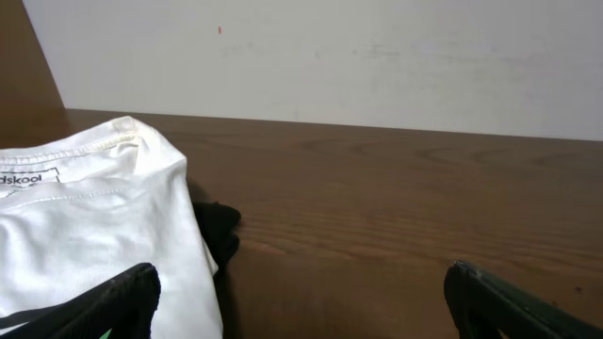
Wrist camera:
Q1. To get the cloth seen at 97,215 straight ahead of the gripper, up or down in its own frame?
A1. down

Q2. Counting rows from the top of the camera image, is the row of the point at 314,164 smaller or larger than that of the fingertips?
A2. smaller

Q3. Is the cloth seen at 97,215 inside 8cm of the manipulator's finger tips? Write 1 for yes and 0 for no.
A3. 0

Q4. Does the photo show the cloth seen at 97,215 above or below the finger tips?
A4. above

